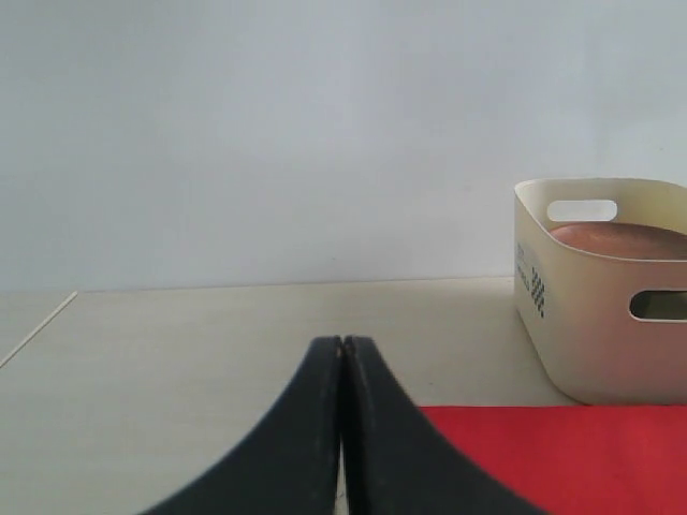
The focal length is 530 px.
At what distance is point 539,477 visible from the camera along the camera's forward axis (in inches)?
14.83

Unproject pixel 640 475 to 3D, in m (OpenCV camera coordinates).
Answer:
(0.210, 0.170, 0.374)

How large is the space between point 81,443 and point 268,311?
0.824ft

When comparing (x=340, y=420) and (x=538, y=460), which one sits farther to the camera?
(x=538, y=460)

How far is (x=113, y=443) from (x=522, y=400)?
0.350m

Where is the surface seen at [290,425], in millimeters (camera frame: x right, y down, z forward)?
(-8, 29, 79)

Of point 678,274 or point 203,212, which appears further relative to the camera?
point 203,212

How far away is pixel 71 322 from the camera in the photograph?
2.114 ft

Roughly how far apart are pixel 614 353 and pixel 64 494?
1.434 ft

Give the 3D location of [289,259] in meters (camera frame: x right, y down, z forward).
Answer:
(-0.070, 0.034, 0.701)

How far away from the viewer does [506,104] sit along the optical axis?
620mm

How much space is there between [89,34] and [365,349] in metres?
0.617

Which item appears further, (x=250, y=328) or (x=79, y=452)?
(x=250, y=328)

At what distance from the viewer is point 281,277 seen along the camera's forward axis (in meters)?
0.712

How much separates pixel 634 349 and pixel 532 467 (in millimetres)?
128

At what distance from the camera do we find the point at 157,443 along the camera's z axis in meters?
0.440

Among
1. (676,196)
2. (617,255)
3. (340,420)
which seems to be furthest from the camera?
(676,196)

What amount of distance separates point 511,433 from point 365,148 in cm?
35.9

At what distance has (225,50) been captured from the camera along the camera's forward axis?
60.1 cm

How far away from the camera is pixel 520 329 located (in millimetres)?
577

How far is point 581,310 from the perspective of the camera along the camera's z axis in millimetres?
434

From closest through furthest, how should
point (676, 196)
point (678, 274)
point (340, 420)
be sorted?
1. point (340, 420)
2. point (678, 274)
3. point (676, 196)

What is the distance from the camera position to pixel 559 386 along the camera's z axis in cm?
47.5
